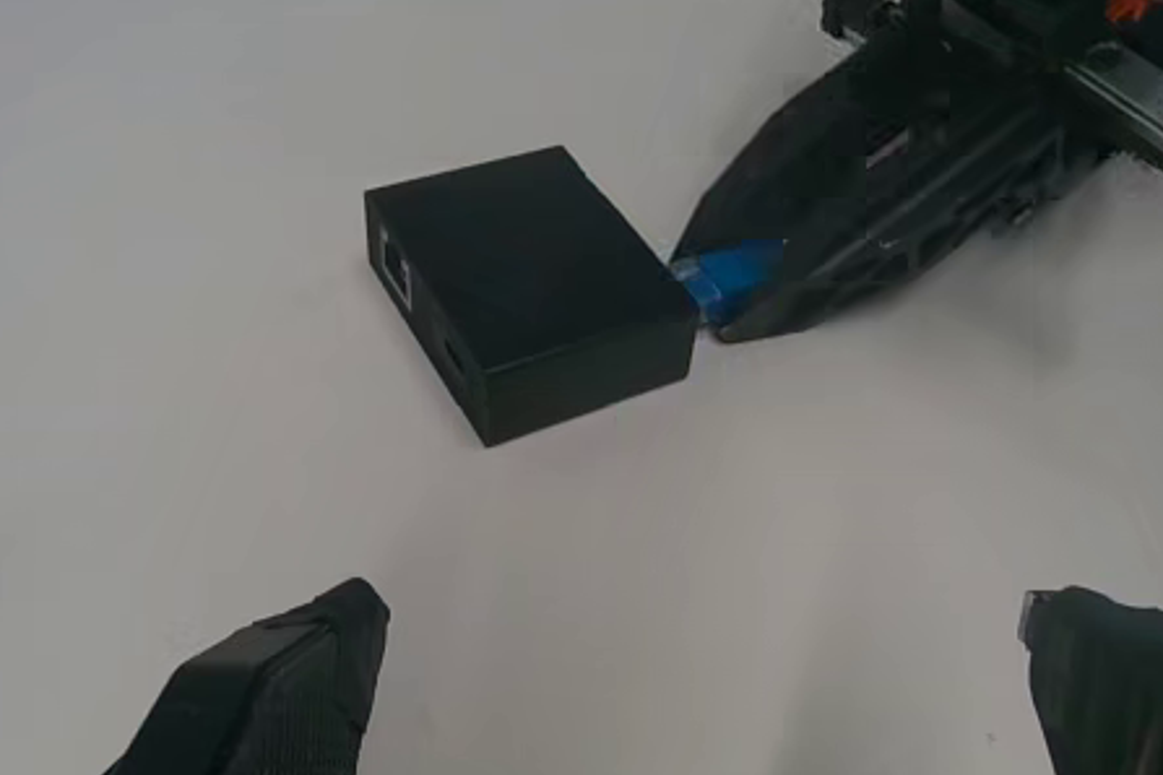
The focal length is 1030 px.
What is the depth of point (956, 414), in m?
0.199
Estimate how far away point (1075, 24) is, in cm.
17.7
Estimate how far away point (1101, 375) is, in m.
0.210
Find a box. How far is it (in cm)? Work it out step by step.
Position in the image: (532, 287)
Endpoints: (409, 326), (647, 242)
Span in the image = sqrt((647 - 409)^2 + (326 - 242)^2) = 252 px
True span: about 4.9 cm
Distance = focal length * true span / span in the image = 1030 * 4.9 / 252 = 20.0 cm
